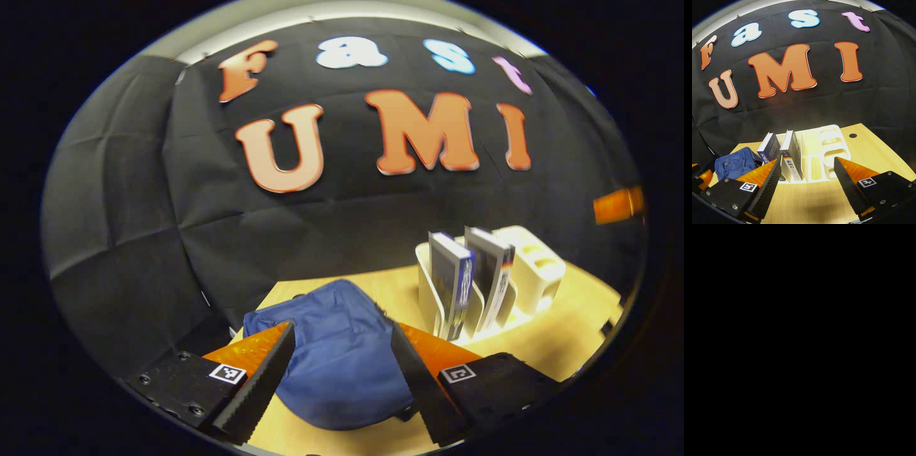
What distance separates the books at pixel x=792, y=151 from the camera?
34.5 centimeters
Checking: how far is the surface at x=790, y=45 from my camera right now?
45.9 centimeters
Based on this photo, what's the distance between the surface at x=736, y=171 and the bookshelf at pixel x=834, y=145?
52.9 centimeters
